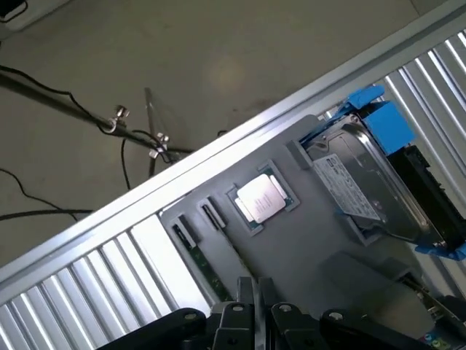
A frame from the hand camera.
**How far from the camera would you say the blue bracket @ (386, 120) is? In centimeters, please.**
approx. 16.3 centimeters

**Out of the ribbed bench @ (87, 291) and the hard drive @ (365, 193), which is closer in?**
the hard drive

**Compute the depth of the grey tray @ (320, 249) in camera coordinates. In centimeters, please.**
approx. 30.9 centimeters

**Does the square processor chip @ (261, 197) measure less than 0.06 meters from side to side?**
yes

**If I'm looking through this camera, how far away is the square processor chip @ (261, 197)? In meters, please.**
approx. 0.300 meters

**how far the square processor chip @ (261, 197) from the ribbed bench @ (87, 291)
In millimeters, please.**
approx. 223 millimeters

